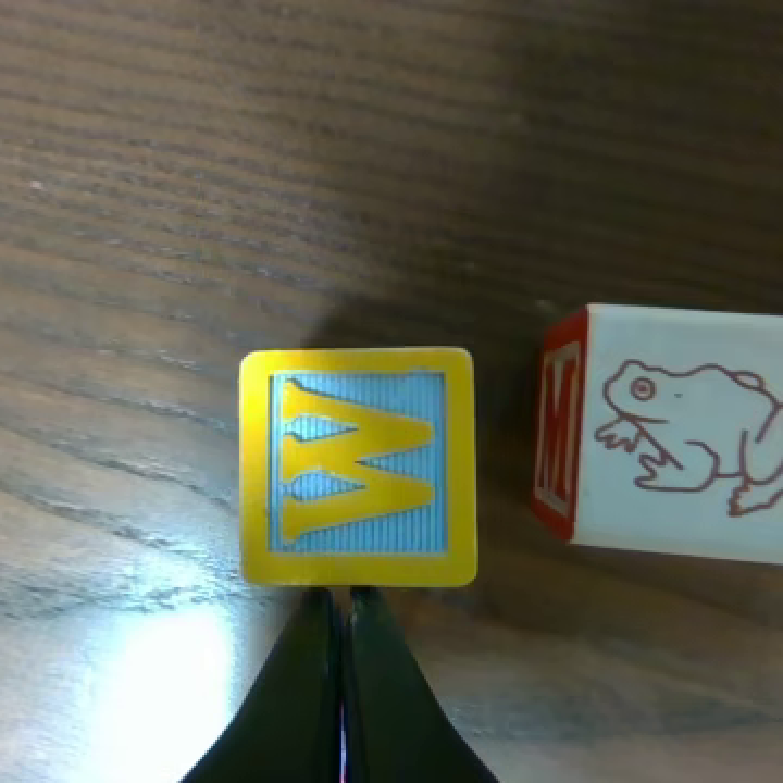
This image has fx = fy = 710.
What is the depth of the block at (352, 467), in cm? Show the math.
True size ≈ 3.0 cm
Edges: (240, 467), (473, 467)
Size in pixels = 473 − 240 = 233 px
Depth = focal length × true size / size in pixels = 710 × 3.0 / 233 = 9.1 cm
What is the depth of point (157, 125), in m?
0.124
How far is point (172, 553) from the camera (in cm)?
12.1
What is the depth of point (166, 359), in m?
0.123
